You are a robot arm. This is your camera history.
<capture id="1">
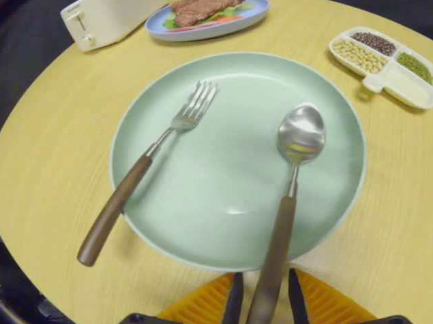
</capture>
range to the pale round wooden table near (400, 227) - 5 inches
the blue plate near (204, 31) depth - 10 inches
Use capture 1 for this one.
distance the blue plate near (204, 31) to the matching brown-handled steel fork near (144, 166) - 9 inches
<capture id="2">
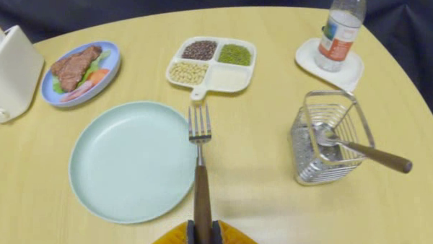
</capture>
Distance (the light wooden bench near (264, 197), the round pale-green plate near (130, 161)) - 8 inches
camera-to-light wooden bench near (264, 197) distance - 12 inches
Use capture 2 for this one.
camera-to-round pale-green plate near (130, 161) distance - 13 inches
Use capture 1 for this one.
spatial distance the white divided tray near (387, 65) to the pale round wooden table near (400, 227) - 9 inches
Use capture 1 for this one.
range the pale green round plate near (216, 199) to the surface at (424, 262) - 8 inches
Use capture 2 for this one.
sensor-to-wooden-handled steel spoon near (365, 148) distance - 8 inches
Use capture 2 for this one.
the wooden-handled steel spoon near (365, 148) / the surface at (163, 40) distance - 20 inches
